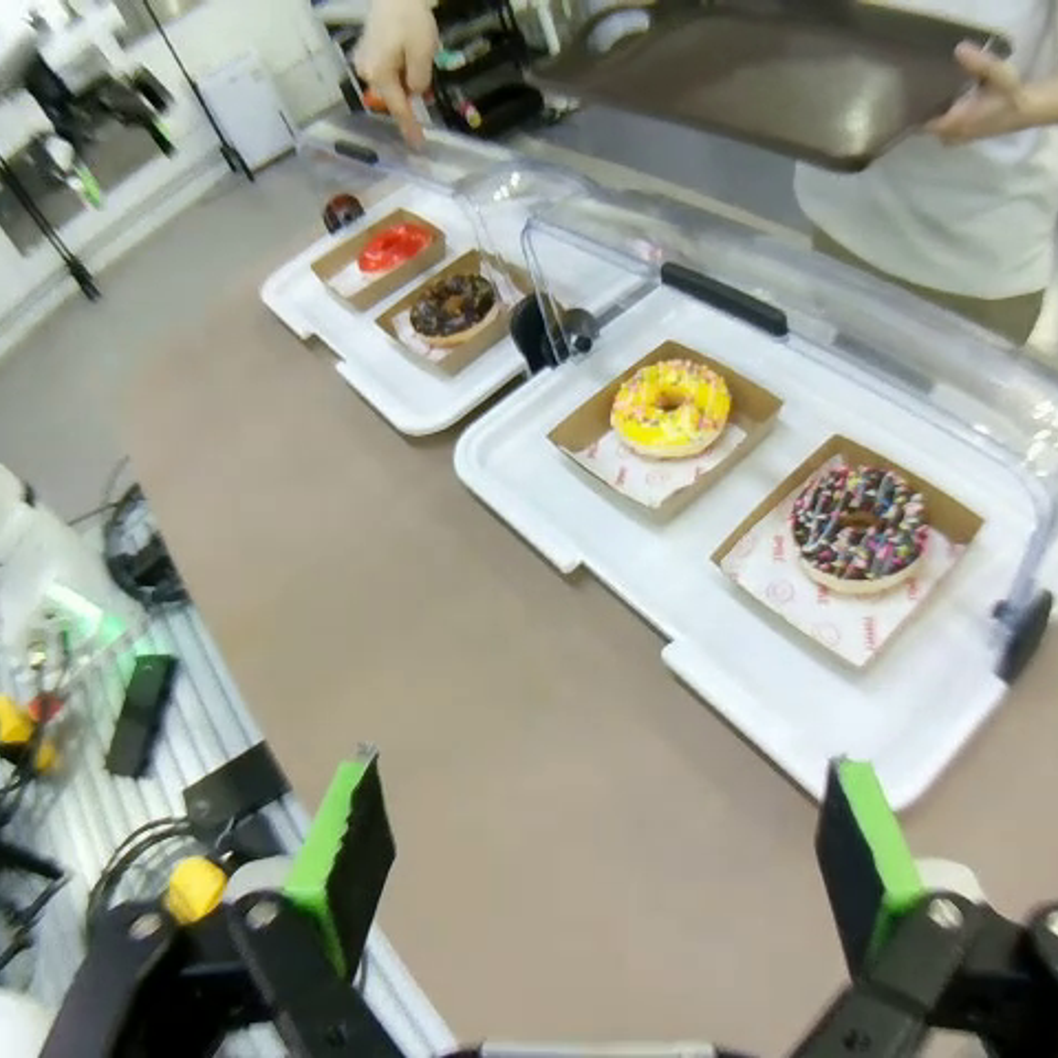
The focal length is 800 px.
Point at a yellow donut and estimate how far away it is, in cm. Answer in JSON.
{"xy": [673, 406], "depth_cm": 62.5}
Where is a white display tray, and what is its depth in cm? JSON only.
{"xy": [902, 715], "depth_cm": 44.8}
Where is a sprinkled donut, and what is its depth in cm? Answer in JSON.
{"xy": [858, 516], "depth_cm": 50.0}
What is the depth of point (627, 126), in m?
2.851
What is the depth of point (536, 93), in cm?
302.7
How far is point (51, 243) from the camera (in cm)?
332.4
